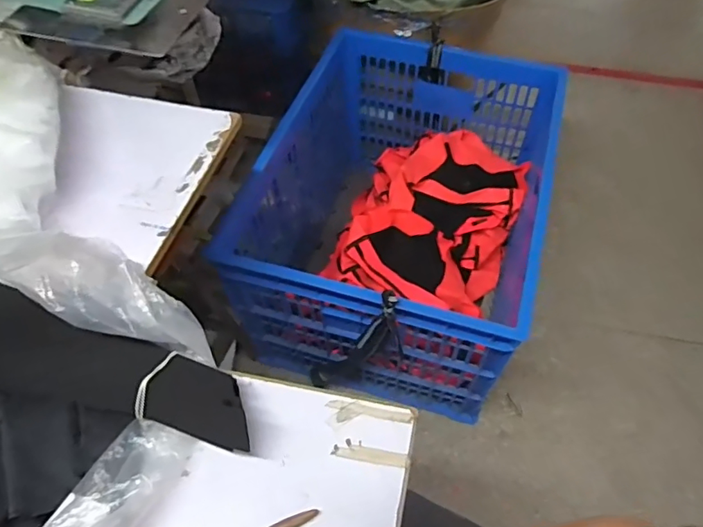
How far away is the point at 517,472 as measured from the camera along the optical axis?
46.60 inches

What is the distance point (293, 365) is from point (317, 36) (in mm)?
1046

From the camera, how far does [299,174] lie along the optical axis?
1340 millimetres

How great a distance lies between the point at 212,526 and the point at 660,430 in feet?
3.88

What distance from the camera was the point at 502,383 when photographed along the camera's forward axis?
1292mm

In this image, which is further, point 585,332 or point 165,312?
point 585,332

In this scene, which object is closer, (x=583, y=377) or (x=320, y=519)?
(x=320, y=519)

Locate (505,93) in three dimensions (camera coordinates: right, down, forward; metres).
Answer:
(0.420, -0.460, 1.373)

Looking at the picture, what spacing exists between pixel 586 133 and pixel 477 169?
0.60 metres

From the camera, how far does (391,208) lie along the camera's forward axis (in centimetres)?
140.0

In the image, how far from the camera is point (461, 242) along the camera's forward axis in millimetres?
1363

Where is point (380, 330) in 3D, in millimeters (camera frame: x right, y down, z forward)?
(57, 126, 963)

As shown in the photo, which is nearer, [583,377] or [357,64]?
[583,377]

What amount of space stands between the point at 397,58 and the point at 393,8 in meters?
0.12

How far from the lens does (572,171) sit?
5.558ft

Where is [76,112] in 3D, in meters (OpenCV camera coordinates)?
(-0.393, -0.217, 0.771)

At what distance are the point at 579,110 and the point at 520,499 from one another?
4.735 feet

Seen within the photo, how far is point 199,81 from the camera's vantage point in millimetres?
1698

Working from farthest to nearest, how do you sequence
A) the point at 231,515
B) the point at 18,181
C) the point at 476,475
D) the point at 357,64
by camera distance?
1. the point at 357,64
2. the point at 476,475
3. the point at 18,181
4. the point at 231,515

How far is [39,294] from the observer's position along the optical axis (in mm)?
498

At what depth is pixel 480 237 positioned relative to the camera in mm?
1355

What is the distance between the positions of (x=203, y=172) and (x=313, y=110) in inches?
26.08

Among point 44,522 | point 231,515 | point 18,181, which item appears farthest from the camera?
point 18,181
